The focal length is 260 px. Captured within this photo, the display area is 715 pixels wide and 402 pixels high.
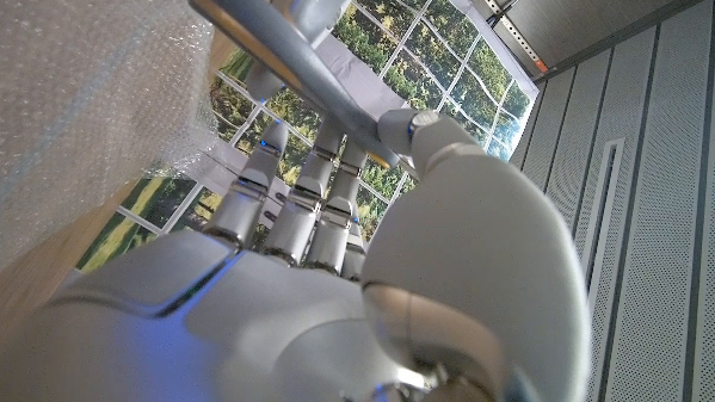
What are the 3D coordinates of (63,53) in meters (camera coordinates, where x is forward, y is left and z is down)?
(0.248, 0.266, -0.124)

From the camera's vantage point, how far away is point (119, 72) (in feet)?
1.051

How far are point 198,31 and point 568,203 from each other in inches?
64.97

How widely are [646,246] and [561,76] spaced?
1.275 metres

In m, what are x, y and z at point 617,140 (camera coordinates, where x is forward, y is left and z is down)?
(1.289, -1.280, -0.276)

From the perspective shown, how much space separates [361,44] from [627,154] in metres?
1.355

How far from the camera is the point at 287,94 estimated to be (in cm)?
64.9

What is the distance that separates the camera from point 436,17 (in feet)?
2.717

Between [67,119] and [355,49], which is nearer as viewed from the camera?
[67,119]

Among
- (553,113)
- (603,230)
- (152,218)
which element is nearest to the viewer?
(152,218)

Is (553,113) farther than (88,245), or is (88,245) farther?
(553,113)

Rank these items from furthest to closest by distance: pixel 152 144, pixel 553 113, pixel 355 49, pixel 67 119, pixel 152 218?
1. pixel 553 113
2. pixel 355 49
3. pixel 152 218
4. pixel 152 144
5. pixel 67 119

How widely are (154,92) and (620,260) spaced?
61.10 inches

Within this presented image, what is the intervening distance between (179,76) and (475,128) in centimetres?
78.0

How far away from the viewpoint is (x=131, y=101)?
37.1cm

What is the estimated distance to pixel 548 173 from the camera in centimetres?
154.4

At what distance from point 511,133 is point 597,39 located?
4.623 ft

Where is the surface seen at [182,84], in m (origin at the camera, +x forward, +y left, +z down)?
(0.399, 0.259, -0.159)

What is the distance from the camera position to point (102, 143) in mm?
368

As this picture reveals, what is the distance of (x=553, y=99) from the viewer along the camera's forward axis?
1.769 metres

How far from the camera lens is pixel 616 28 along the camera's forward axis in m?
1.545

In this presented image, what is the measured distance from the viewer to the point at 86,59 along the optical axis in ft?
0.894
